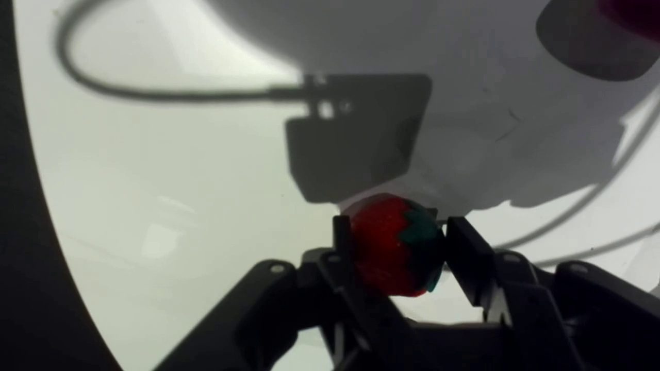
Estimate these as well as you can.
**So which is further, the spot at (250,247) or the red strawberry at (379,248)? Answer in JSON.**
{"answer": "spot at (250,247)"}

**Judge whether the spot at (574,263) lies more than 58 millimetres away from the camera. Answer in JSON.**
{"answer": true}

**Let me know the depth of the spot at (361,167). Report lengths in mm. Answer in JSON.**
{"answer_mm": 175}

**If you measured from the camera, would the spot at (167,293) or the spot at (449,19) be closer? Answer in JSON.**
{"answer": "spot at (449,19)"}

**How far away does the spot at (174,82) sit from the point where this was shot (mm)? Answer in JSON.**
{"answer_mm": 156}

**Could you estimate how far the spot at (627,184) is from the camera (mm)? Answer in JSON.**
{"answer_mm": 177}

